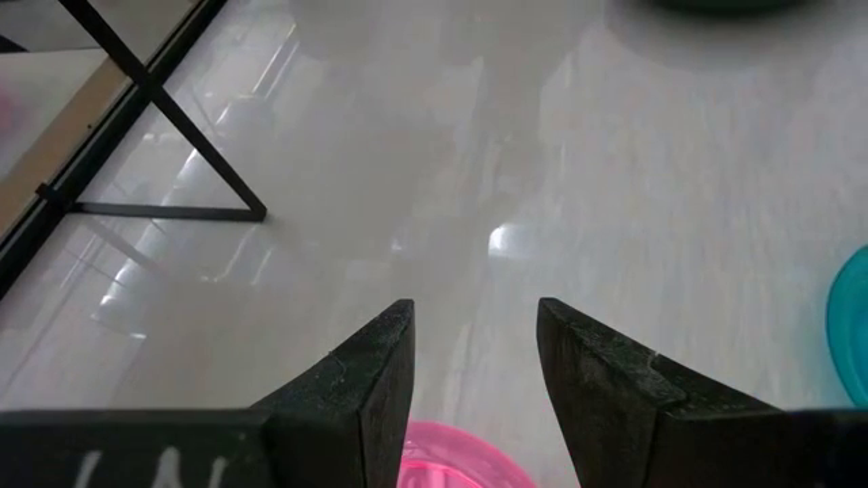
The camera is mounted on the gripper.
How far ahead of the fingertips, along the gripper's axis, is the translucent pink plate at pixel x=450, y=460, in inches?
3.0 inches

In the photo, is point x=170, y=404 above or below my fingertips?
below

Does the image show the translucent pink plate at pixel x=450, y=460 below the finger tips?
yes

